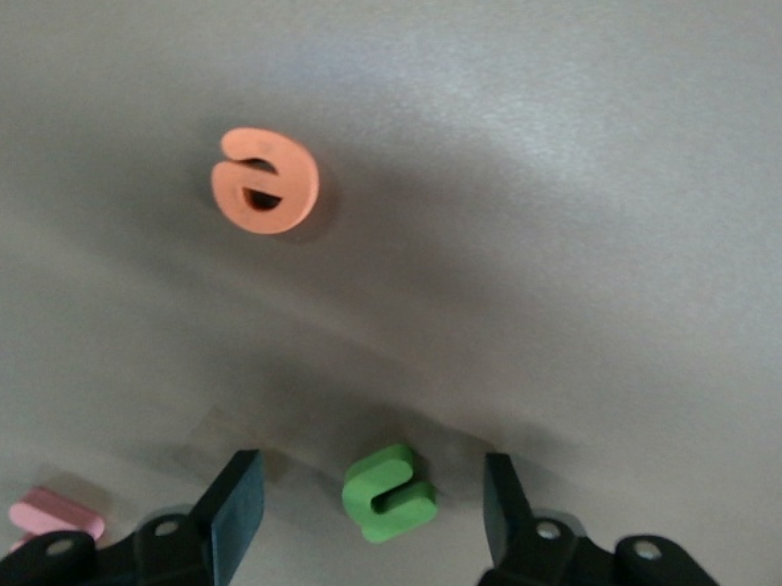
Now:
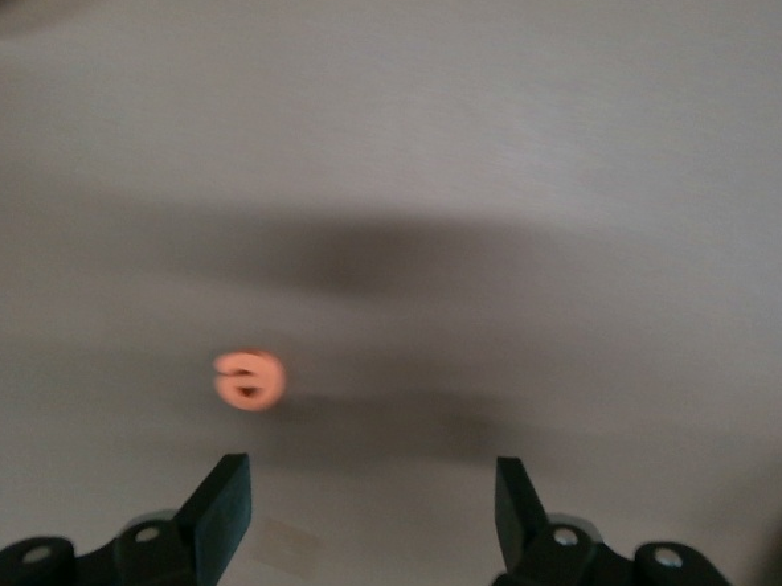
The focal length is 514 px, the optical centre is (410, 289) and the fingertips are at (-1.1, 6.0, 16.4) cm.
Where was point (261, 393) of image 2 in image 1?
[279, 206]
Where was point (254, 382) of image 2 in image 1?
[272, 187]
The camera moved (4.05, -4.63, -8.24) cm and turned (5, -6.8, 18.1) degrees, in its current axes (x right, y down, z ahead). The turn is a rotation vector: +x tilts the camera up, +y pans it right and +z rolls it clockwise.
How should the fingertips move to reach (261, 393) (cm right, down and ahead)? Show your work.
Same point in image 1: (279, 206)
Lens distortion: small
Without the rotation = (279, 206) rotated by (-5, 6.8, -18.1) degrees = (330, 286)
Shift in y = 286 - 393 = -107 px
Pixels from centre = 286 - 289 = -3 px
Depth = (focal length × move down - pixels from centre × move ahead) / shift = (514 × (-4.63) - (-3) × (-8.24)) / (-107) = (-2379.82 - 24.72) / (-107) = -2404.54 / (-107) = 22.5 cm
Right of the camera = (x - centre x) × depth / focal length = (261 - 410) × 22.5 / 514 = -6.5 cm
Down from the camera = (y - centre y) × depth / focal length = (393 - 289) × 22.5 / 514 = 4.6 cm
From the fingertips = (right, down, depth) - fingertips = (-6.5, 4.6, 22.5) - (-1.1, 6.0, 16.4) = (-5.4, -1.4, 6.1) cm
Between the fingers? no
